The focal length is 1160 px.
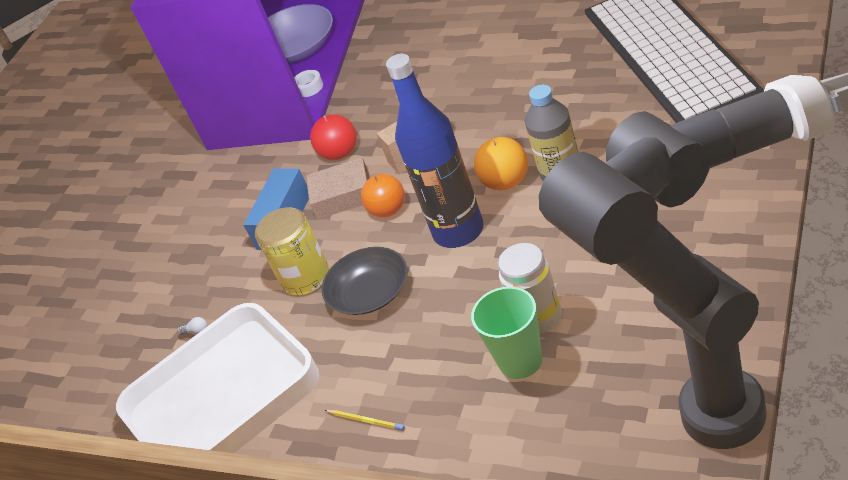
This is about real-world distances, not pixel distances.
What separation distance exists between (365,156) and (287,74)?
17.5cm

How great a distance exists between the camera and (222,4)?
1.720 meters

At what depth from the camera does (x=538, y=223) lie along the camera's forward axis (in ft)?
5.293

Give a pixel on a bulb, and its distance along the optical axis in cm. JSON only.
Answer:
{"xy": [193, 326], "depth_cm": 162.6}

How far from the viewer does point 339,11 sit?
2119mm

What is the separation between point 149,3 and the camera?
1.750m

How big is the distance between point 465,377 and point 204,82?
69.6 centimetres

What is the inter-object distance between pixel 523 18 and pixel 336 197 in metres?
0.496

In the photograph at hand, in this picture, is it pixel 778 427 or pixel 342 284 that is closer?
pixel 342 284

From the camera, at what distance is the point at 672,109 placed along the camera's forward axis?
5.516 feet

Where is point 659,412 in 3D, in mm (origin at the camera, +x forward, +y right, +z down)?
(1342, 272, 199)

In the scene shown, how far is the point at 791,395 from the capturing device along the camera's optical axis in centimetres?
242.4

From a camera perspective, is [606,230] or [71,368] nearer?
[606,230]

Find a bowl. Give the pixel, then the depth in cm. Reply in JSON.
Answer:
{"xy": [364, 280], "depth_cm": 162.3}

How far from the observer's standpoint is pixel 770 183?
1.546m

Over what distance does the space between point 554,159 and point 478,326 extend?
0.332 meters

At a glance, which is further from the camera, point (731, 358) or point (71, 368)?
point (71, 368)

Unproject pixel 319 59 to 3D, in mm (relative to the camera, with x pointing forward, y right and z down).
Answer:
(2027, -182, -315)

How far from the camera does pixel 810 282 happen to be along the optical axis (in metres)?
2.615
